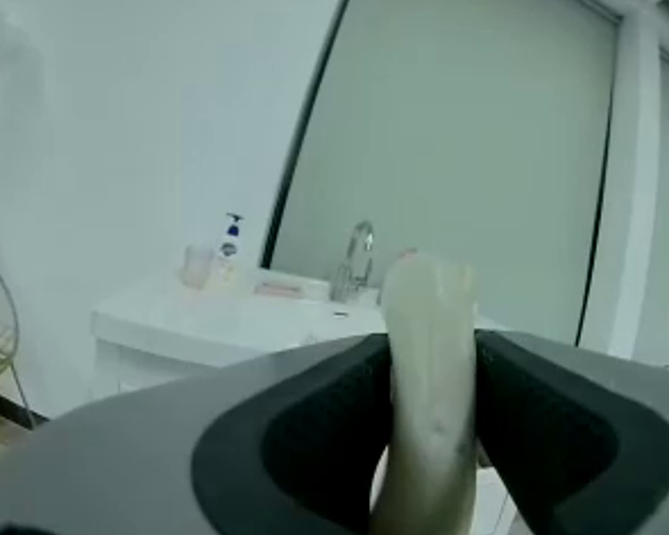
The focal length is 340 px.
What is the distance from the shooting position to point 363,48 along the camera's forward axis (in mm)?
1195

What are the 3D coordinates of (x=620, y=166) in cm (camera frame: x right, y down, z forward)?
(150.3, -45.4, 135.2)

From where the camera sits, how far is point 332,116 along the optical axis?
4.047 ft

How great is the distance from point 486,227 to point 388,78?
77.4cm

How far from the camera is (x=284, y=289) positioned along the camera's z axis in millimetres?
1127

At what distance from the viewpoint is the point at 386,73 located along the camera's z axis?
4.008ft

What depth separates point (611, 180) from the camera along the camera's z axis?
140.6cm

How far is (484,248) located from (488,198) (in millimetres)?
222

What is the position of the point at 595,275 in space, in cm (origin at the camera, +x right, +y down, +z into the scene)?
(134.4, 12.6, 151.0)

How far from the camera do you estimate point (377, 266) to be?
1.349 metres

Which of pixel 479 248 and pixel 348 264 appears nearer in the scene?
pixel 348 264

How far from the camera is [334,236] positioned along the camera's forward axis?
1.310m

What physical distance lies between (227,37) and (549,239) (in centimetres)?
162.9

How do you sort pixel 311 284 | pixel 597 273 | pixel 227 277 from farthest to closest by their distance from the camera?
pixel 597 273, pixel 311 284, pixel 227 277

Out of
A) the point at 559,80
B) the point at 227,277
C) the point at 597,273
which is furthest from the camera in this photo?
the point at 597,273

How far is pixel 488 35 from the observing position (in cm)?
122.5

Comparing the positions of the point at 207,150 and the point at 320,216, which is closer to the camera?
the point at 207,150

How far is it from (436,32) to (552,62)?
27.08 inches

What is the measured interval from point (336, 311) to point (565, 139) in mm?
1387

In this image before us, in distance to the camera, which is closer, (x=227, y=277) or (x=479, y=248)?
(x=227, y=277)

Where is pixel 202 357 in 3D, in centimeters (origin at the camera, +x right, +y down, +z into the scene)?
(-25.6, 17.9, 70.7)

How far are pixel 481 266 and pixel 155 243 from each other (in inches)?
48.74

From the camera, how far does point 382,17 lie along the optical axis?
117.3 centimetres
